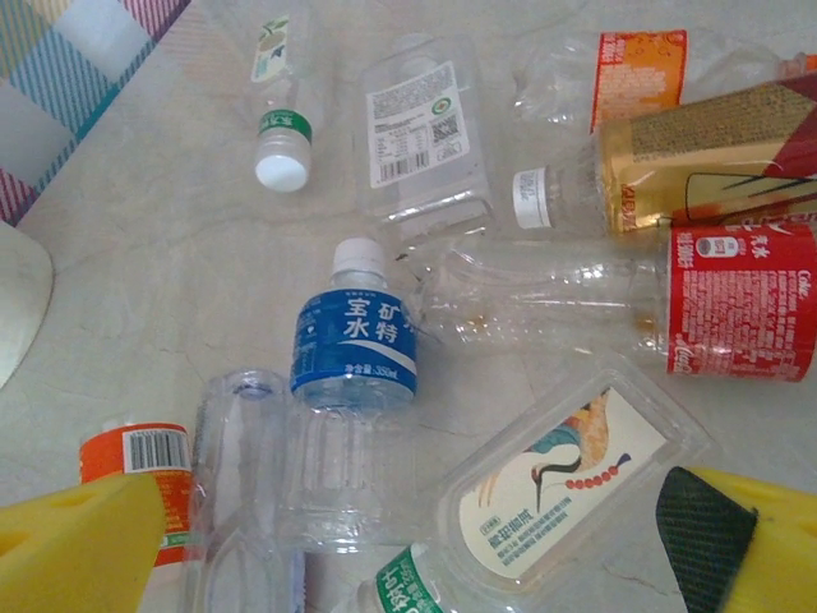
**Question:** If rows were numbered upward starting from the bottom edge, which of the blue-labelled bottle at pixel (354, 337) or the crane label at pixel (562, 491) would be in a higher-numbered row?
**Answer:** The blue-labelled bottle.

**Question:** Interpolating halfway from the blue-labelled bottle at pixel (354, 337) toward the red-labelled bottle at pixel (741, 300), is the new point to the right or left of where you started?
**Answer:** Right.

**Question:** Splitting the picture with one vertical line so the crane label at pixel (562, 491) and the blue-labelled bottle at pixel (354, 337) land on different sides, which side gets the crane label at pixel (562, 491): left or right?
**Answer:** Right.

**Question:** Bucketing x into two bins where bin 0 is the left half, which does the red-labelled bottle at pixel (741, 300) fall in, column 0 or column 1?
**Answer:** Column 1.

